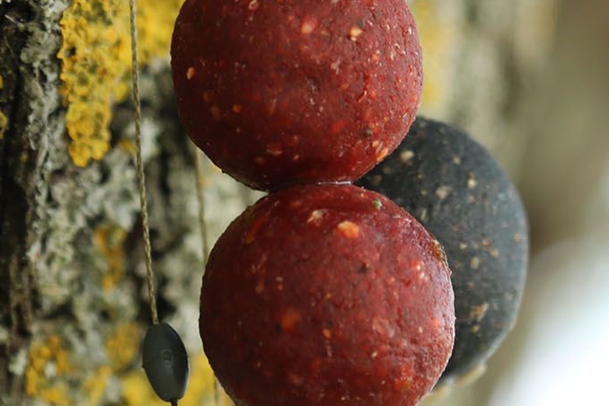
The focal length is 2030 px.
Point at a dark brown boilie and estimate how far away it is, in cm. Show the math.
Pixel: (295, 66)
Opposite edges: (171, 44), (423, 83)
Span in the image = √((423 − 171)² + (83 − 44)²) = 255 px
Physical span ≈ 2.0 cm
Depth = focal length × physical span / span in the image = 2030 × 2.0 / 255 = 15.9 cm
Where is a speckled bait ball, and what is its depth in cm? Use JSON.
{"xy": [327, 311], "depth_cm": 15.5}
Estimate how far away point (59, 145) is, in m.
0.186
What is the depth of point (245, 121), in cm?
15.8
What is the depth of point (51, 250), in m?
0.189
